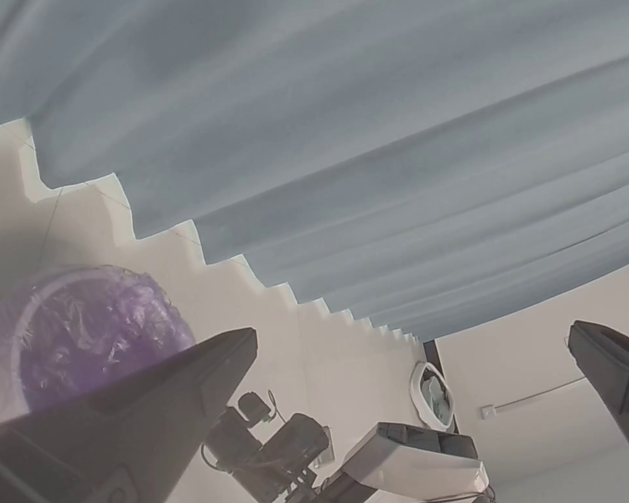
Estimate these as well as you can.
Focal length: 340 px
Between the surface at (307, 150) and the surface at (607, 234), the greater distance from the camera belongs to the surface at (607, 234).
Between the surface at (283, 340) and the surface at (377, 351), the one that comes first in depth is the surface at (283, 340).
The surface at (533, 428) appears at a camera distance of 179 cm.
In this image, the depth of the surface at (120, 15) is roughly 32 cm.
